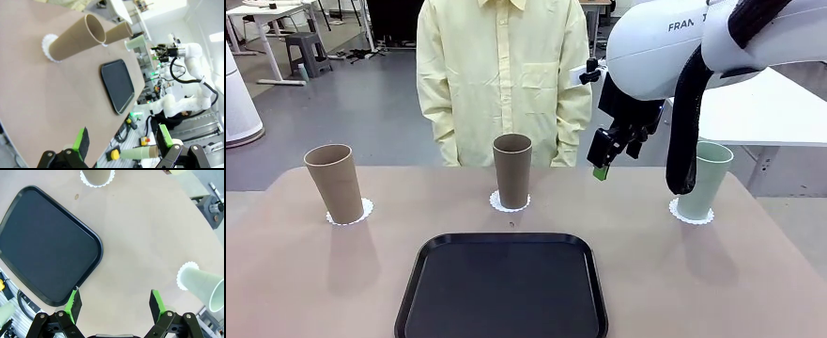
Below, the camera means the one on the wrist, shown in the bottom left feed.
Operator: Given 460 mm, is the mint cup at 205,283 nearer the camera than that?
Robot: yes
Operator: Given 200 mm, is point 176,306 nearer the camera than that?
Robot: no
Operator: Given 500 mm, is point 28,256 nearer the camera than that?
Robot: yes
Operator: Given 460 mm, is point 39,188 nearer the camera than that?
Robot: yes
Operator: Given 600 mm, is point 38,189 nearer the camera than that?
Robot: yes
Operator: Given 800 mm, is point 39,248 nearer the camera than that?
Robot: yes
